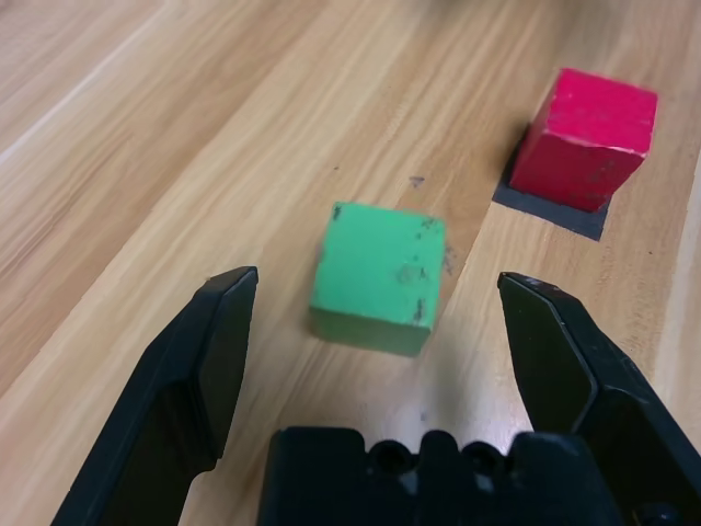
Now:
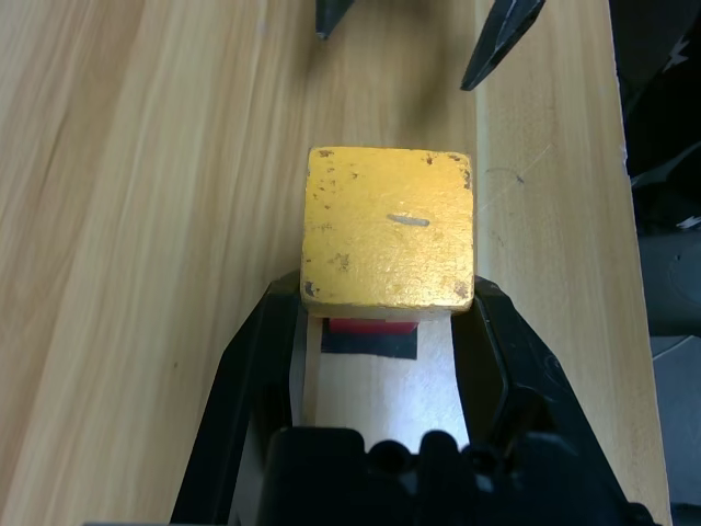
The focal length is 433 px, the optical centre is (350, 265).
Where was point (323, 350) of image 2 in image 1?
[495, 199]
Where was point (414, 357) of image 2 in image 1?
[596, 239]
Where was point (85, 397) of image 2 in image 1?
[245, 161]
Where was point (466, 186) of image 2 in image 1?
moved
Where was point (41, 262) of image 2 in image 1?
[250, 50]
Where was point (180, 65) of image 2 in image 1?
out of view
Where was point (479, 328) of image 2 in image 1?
on the gripper
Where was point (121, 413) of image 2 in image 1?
[271, 184]
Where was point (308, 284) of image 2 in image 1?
moved
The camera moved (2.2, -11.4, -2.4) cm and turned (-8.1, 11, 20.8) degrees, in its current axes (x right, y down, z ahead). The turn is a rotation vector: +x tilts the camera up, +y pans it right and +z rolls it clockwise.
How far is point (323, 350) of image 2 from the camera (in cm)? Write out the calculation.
In image 1: (495, 199)
Lens distortion: small
Corrected for the turn = (495, 199) rotated by (8.1, -11, -20.8) degrees = (369, 106)
Shift in y = 106 - 350 = -244 px
Pixels from centre = 106 - 265 = -159 px
Depth = (focal length × move down - pixels from centre × move ahead) / shift = (433 × (-11.4) - (-159) × (-2.4)) / (-244) = (-4936.2 - 381.6) / (-244) = -5317.8 / (-244) = 21.8 cm
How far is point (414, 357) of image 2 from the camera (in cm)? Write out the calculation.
In image 1: (596, 239)
Lens distortion: small
Corrected for the turn = (596, 239) rotated by (8.1, -11, -20.8) degrees = (469, 115)
Shift in y = 115 - 357 = -242 px
Pixels from centre = 115 - 265 = -150 px
Depth = (focal length × move down - pixels from centre × move ahead) / shift = (433 × (-11.4) - (-150) × (-2.4)) / (-242) = (-4936.2 - 360) / (-242) = -5296.2 / (-242) = 21.9 cm
